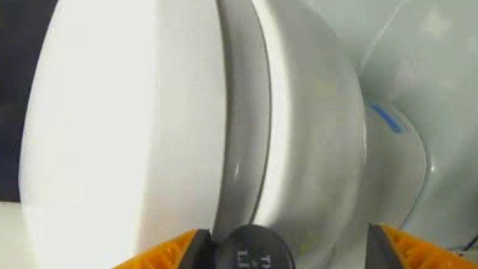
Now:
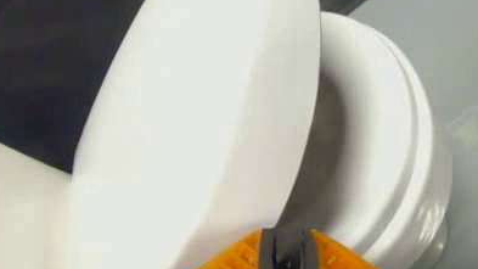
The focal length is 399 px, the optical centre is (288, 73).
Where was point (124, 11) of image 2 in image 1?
[33, 25]
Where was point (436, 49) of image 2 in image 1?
out of view
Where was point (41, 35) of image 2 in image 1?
out of view
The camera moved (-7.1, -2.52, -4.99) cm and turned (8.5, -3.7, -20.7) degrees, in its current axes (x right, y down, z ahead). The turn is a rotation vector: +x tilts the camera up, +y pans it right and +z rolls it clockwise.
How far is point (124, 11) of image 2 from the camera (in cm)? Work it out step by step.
Match in image 1: (33, 25)
Lens distortion: too large to triangulate
Estimated depth ≈ 80.7 cm
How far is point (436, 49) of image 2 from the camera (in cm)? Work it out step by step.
Match in image 1: out of view, so can't triangulate
Estimated depth ≈ 73.5 cm
